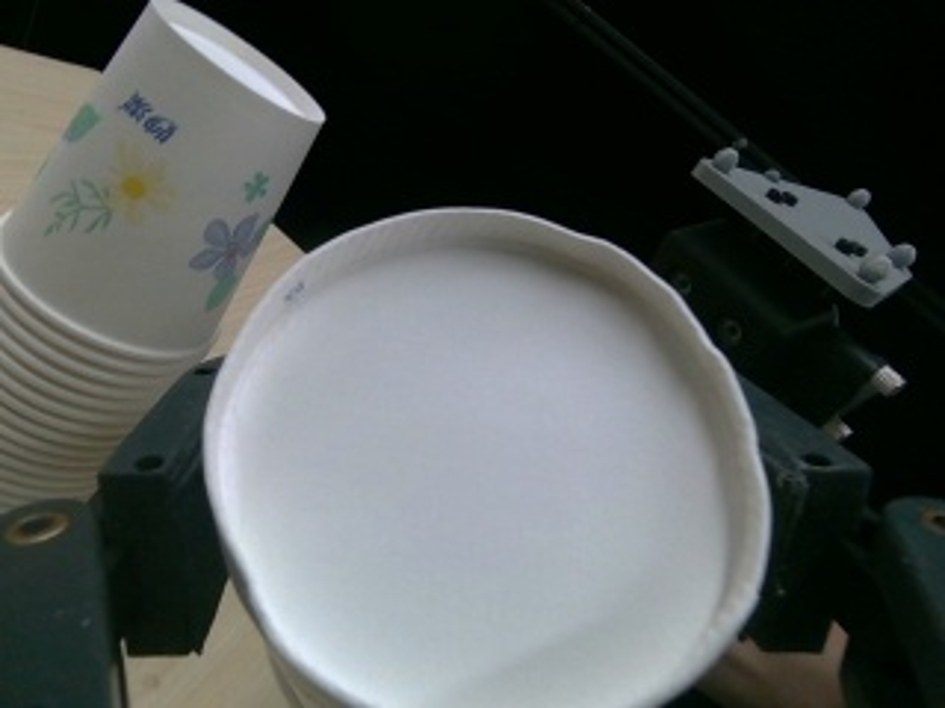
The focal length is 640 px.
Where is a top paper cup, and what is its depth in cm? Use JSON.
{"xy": [134, 228], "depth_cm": 16.5}
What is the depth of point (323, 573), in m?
0.069
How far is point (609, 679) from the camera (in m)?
0.062
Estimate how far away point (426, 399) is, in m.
0.076
